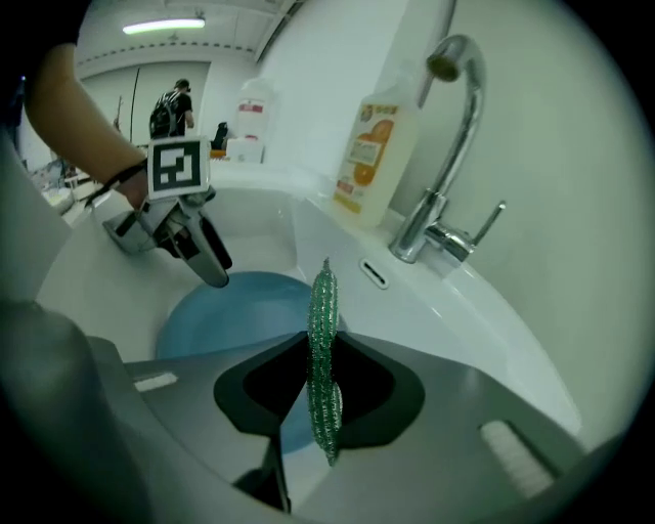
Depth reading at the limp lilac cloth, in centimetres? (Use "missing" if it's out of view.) missing
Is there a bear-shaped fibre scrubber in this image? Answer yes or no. no
Between the spot at pixel 216,201 and the spot at pixel 315,223, how far is it, in centimetres? 22.3 centimetres
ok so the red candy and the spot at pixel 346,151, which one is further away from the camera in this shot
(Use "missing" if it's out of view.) missing
The scrubber is how far from the camera, in centimetres? (Use "missing" if it's out of view.) 11.2 centimetres
